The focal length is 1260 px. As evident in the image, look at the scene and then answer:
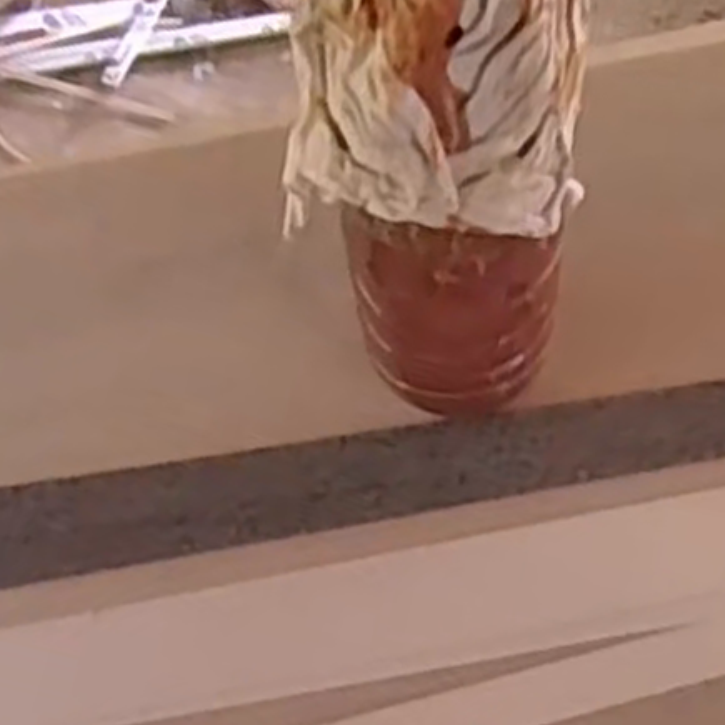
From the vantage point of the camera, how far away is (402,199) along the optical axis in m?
0.392

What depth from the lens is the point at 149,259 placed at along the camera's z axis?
2.154 feet

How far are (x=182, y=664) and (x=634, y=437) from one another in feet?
0.733

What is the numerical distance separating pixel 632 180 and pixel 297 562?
0.904ft

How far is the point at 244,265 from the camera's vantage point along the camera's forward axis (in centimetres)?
64.4

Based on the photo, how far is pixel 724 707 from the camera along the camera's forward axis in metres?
0.513

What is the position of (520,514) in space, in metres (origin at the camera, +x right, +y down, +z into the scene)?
(0.072, 0.068, 0.562)

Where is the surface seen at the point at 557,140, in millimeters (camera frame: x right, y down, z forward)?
(62, -70, 403)

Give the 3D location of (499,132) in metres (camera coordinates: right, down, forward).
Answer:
(0.040, -0.066, 0.369)

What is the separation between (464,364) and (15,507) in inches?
8.45

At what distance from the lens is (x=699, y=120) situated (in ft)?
2.169

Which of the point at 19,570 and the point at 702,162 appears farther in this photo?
the point at 702,162

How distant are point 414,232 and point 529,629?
203 mm

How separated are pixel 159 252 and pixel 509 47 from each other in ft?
1.116

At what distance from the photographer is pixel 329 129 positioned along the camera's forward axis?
39.7 cm

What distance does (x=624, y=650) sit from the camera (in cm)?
52.8

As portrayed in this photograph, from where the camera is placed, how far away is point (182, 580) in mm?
565

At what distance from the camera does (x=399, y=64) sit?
1.134 feet

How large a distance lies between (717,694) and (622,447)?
0.388ft
